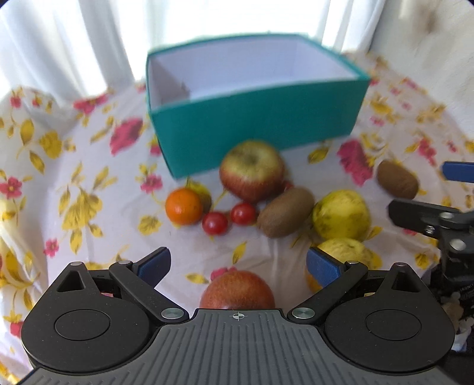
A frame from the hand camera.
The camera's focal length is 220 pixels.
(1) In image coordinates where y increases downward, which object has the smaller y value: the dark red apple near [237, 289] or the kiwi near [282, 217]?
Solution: the kiwi
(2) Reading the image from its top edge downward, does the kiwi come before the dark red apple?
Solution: yes
